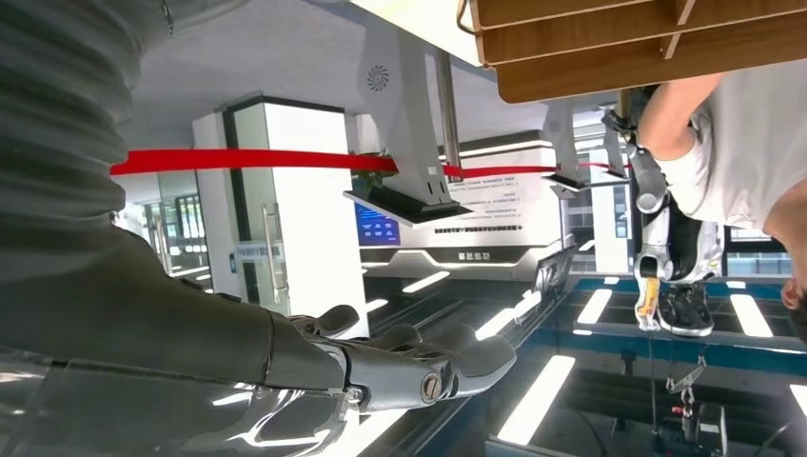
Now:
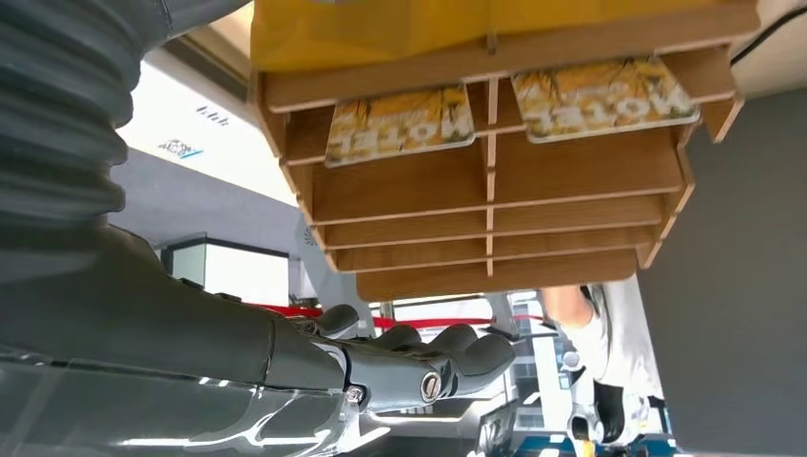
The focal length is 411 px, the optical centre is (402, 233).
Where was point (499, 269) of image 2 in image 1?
[685, 47]
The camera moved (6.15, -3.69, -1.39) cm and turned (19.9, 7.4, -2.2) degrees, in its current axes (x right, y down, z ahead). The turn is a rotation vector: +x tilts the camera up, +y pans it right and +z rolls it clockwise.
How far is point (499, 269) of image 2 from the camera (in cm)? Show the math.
Same point in image 1: (685, 47)
Lens distortion: small
Corrected for the turn = (685, 47) rotated by (-19.9, -7.4, 2.2) degrees = (598, 216)
Shift in x = 598 - 499 = 99 px
Pixels from centre = 598 - 402 = 196 px
Depth = (focal length * move right - pixels from centre * move ahead) / shift = (411 * 6.15 - 196 * (-1.39)) / 99 = (2527.65 - (-272.44)) / 99 = 2800.09 / 99 = 28.3 cm
